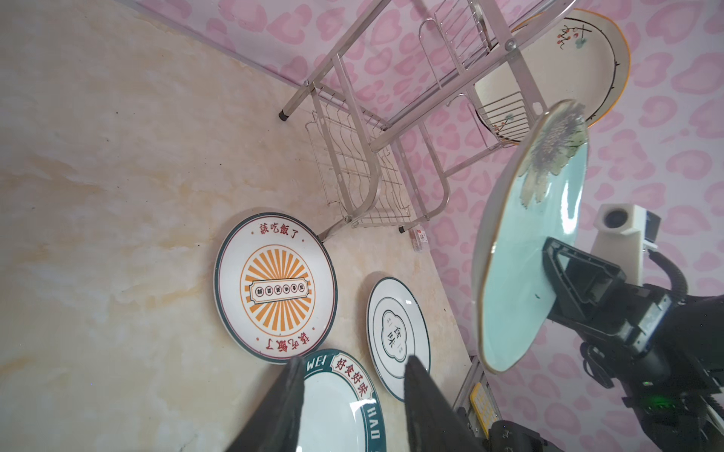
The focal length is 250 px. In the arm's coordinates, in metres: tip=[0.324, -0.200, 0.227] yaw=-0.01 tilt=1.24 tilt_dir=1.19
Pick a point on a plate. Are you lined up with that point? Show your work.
Plate: at (275, 280)
Where the gripper would land if it went straight down: (161, 399)
Gap right in the image: about 0.081 m
Gap up in the image: about 0.126 m
Image right, in the arm's axes = (cos(yaw), sin(yaw)) = (cos(-0.01), sin(-0.01)) = (1.000, -0.010)
Image up, in the arm's axes = (-sin(yaw), cos(yaw)) = (0.010, 1.000)
Move = gap right * image right + gap up * image up = 0.081 * (1.000, -0.010) + 0.126 * (0.010, 1.000) = (0.082, 0.125) m
Target = tip + move = (0.324, -0.200) + (0.082, 0.125) = (0.406, -0.075) m
Length of the move = sqrt(0.082^2 + 0.125^2) = 0.149 m
Lined up (within 0.02 m)? 0.149 >= 0.02, so no
